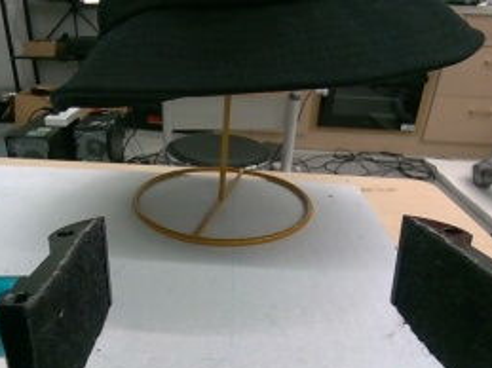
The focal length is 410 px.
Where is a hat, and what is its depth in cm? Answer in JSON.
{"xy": [263, 44], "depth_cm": 20.4}
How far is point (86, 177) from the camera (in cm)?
41.4
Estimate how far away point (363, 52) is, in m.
0.202
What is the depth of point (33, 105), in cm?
241.0
